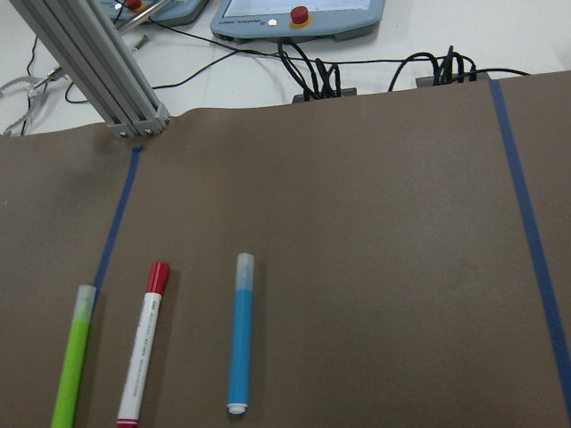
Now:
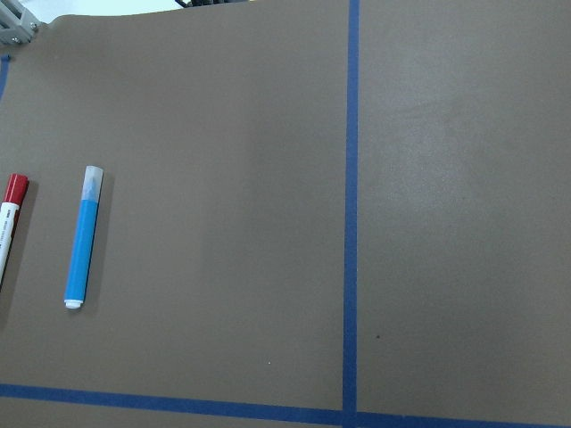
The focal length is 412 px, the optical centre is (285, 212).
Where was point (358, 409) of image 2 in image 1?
out of view
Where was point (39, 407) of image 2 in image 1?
out of view
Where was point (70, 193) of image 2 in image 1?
[216, 282]
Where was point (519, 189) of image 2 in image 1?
out of view
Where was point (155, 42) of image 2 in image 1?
[290, 130]
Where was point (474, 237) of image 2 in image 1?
out of view
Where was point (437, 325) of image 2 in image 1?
out of view
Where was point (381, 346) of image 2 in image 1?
out of view
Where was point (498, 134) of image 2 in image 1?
out of view
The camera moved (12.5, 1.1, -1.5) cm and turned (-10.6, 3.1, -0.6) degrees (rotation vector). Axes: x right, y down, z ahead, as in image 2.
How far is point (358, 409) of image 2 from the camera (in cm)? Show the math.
In image 1: out of view, so can't triangulate
Depth by eye ≈ 29.4 cm
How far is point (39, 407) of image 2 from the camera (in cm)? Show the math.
In image 1: out of view, so can't triangulate
Depth by eye ≈ 33.8 cm
